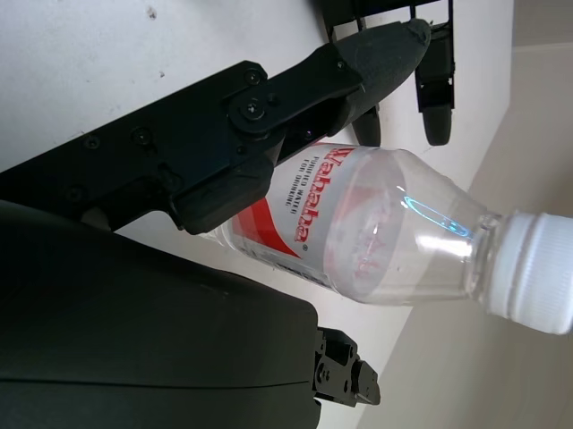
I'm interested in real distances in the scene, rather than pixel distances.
Q: distance between the spot at (x=82, y=125) and the spot at (x=80, y=128)? -> Approximately 0.2 cm
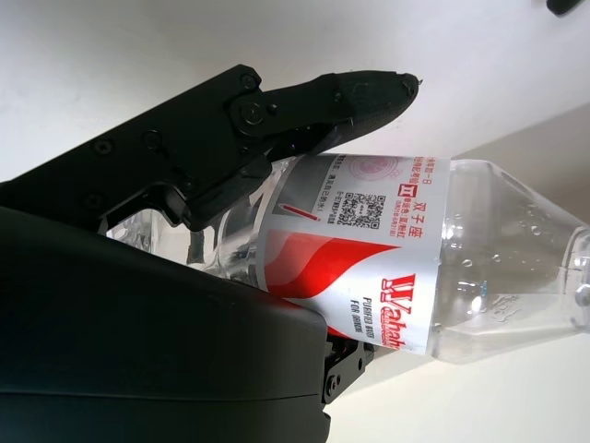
Q: distance between the spot at (x=185, y=332) and the spot at (x=79, y=311)? -> Approximately 1.9 cm
